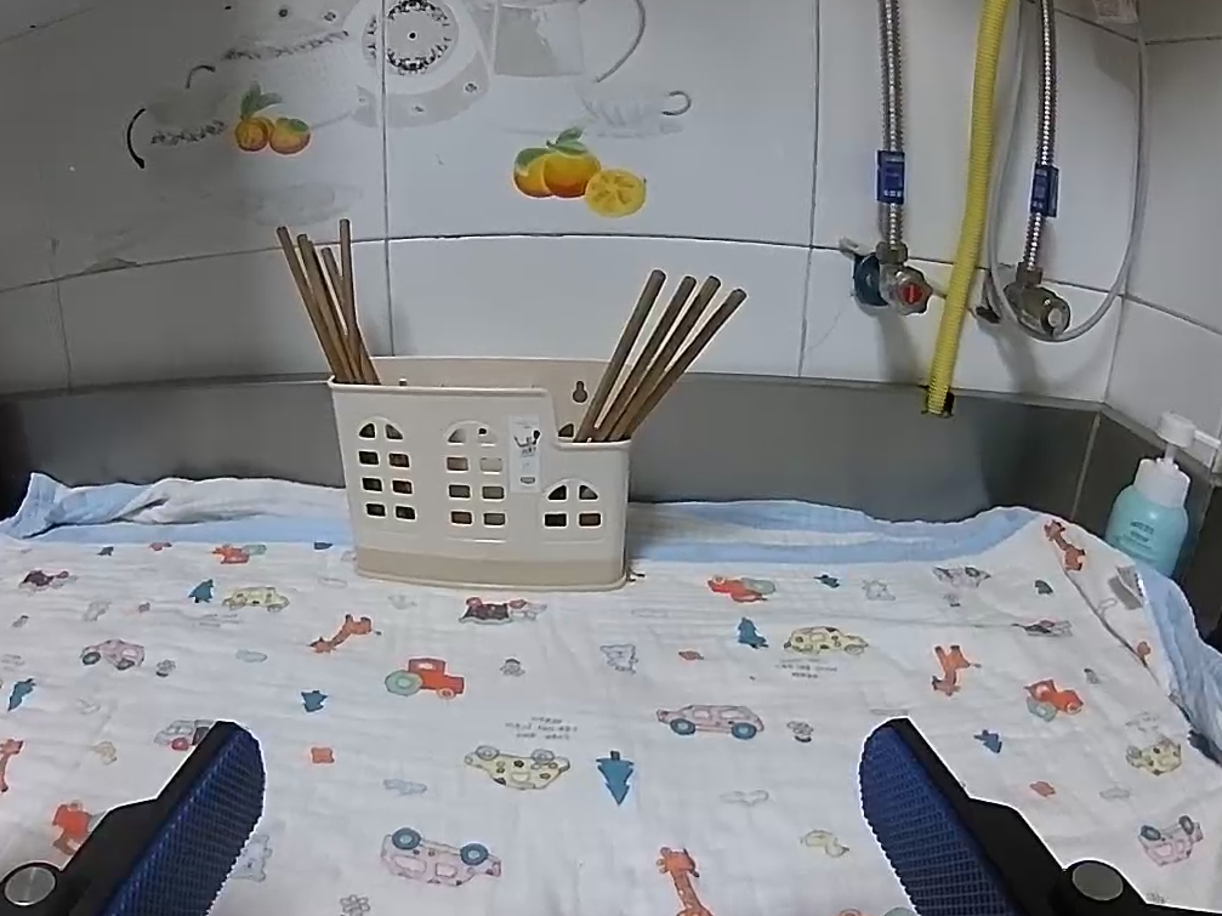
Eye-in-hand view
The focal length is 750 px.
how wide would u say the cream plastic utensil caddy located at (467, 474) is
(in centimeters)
18.8 cm.
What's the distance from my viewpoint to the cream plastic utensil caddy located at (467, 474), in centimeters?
47.0 cm.
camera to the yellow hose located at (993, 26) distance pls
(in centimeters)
37.4 cm.
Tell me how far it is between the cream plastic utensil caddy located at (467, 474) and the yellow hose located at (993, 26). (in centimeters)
49.5 cm.
